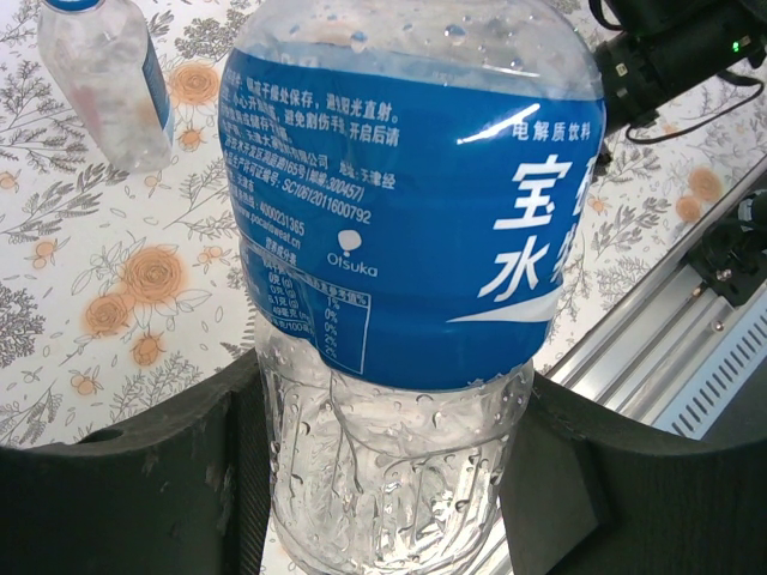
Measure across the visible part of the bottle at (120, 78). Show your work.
Real size ≈ 5.6 cm
Edges: (66, 96), (158, 66)
Size in the image = √((158 − 66)² + (96 − 66)²) = 97 px
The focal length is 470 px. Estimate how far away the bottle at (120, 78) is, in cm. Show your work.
Distance = focal length × real size ÷ size in the image = 470 × 5.6 ÷ 97 = 27.1 cm
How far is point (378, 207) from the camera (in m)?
0.061
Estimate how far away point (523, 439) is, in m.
0.094
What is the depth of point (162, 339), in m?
0.340
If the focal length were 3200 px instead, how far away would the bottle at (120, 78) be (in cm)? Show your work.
Distance = focal length × real size ÷ size in the image = 3200 × 5.6 ÷ 97 = 184.7 cm
